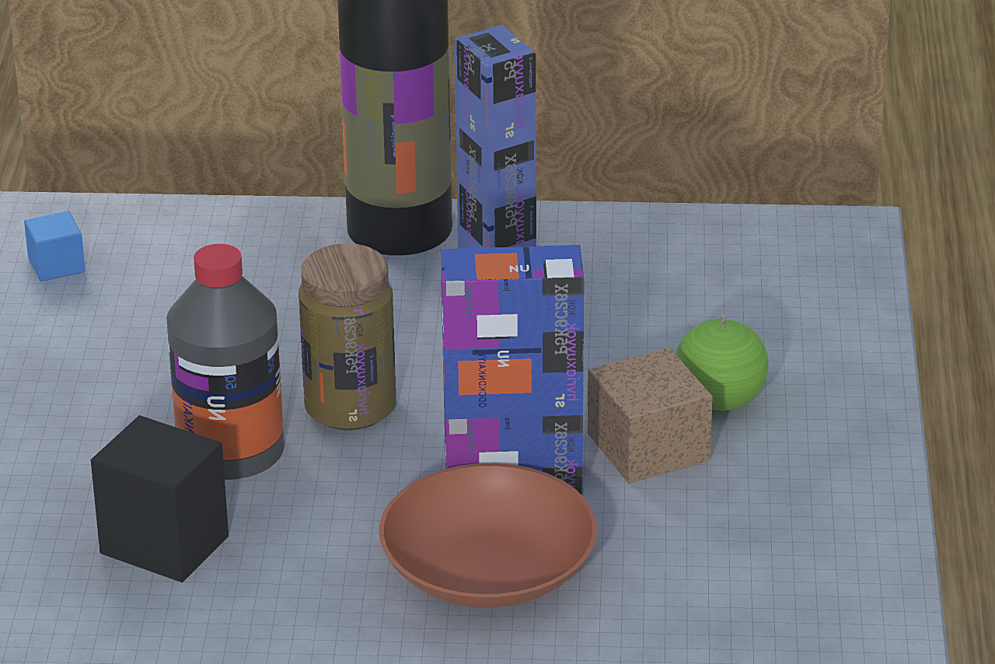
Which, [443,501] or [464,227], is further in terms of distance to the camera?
[464,227]

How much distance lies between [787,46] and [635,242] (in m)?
0.40

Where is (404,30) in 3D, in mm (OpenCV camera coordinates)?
(-63, -205, 2200)

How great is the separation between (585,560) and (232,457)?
255 millimetres

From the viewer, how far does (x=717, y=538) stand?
202.8cm

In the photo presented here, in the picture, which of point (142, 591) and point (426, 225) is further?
point (426, 225)

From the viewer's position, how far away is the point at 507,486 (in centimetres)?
204.0

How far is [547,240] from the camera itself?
2316mm

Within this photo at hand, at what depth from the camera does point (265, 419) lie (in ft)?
6.79

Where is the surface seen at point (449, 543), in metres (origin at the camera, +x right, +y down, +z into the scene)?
(-0.030, 0.132, 2.020)

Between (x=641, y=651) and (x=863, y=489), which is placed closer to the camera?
(x=641, y=651)

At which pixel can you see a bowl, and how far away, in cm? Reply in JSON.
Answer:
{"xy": [487, 533], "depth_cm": 202.8}

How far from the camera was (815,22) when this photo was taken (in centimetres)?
263.1

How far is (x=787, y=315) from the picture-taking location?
223.4 centimetres

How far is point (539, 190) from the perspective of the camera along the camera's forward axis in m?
2.73

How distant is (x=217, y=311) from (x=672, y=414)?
296 mm

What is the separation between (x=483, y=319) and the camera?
198.6cm

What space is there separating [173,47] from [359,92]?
47.4cm
